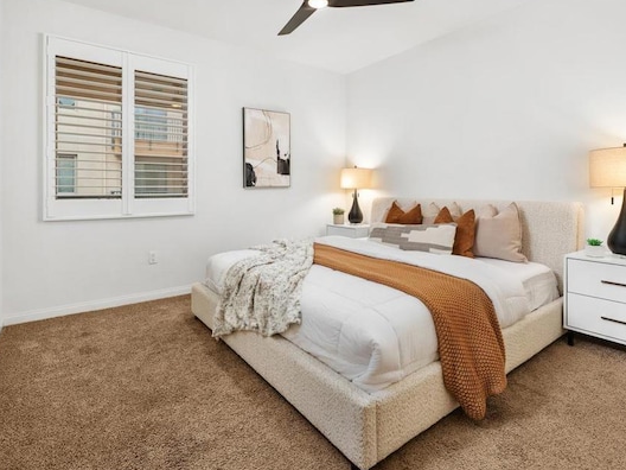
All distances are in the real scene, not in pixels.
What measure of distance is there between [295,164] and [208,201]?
1192 mm

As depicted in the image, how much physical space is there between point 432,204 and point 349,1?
6.34ft

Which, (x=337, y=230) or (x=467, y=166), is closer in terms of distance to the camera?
(x=467, y=166)

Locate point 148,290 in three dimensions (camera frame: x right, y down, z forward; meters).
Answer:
(-1.59, 0.53, 3.78)

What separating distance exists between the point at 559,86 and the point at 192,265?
360cm

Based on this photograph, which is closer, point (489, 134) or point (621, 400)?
point (621, 400)

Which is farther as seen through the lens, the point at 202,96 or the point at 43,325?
the point at 202,96

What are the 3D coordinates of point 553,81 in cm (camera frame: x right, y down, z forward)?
(187, -120, 306)

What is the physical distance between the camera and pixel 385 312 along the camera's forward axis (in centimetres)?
170

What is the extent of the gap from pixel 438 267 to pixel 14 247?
127 inches

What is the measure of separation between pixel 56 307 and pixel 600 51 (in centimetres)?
468

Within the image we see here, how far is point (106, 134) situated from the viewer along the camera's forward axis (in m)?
3.43

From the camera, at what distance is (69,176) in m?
3.29

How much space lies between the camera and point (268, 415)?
1890mm

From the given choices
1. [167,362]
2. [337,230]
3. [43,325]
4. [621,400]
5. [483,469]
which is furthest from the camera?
[337,230]

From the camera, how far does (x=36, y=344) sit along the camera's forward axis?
108 inches

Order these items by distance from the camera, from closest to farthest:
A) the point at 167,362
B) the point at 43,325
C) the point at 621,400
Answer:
the point at 621,400 < the point at 167,362 < the point at 43,325

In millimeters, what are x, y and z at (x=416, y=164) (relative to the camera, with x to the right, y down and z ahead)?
(1109, -754, 4187)

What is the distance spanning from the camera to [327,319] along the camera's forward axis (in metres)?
1.78

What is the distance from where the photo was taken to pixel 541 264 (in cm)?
300

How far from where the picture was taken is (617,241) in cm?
253

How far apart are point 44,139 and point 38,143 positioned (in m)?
0.05

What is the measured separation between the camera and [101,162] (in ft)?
11.2
